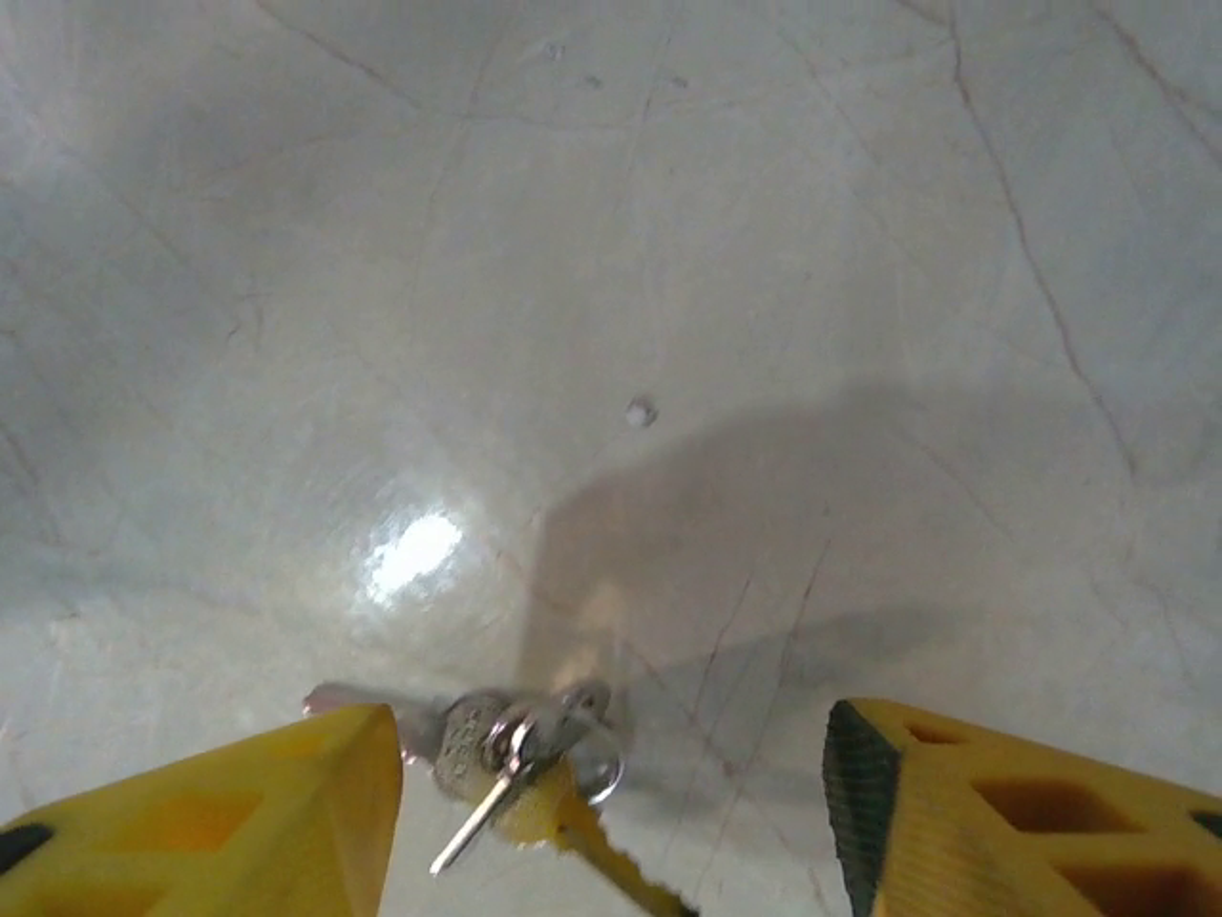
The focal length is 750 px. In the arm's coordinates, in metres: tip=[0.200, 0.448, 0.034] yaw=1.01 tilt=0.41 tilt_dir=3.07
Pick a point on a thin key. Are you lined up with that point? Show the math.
Thin key: pixel (468, 822)
Going straight down, the gripper lands at: (638, 686)
Error right in the picture ≈ -0.026 m
Error up in the picture ≈ -0.023 m
Picture right, in the arm's axes = (cos(yaw), sin(yaw)) = (cos(1.01), sin(1.01)) = (0.532, 0.847)
Picture up, in the arm's axes = (-sin(yaw), cos(yaw)) = (-0.847, 0.532)
Move = error right × picture right + error up × picture up = -0.026 × (0.532, 0.847) + (-0.023) × (-0.847, 0.532) = (0.006, -0.034) m
New position = tip + move = (0.200, 0.448) + (0.006, -0.034) = (0.206, 0.414) m
Distance to move = √(0.006² + (-0.034)²) = 0.035 m
Lined up (within 0.02 m)? 0.035 ≥ 0.02, so no
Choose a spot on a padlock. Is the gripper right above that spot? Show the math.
Padlock: pixel (466, 742)
Going straight down, the gripper lands at: (638, 686)
Error right in the picture ≈ -0.026 m
Error up in the picture ≈ -0.010 m
Picture right, in the arm's axes = (cos(yaw), sin(yaw)) = (cos(1.01), sin(1.01)) = (0.532, 0.847)
Picture up, in the arm's axes = (-sin(yaw), cos(yaw)) = (-0.847, 0.532)
Move = error right × picture right + error up × picture up = -0.026 × (0.532, 0.847) + (-0.010) × (-0.847, 0.532) = (-0.005, -0.027) m
New position = tip + move = (0.200, 0.448) + (-0.005, -0.027) = (0.195, 0.421) m
Distance to move = √((-0.005)² + (-0.027)²) = 0.027 m
Lined up (within 0.02 m)? 0.027 ≥ 0.02, so no
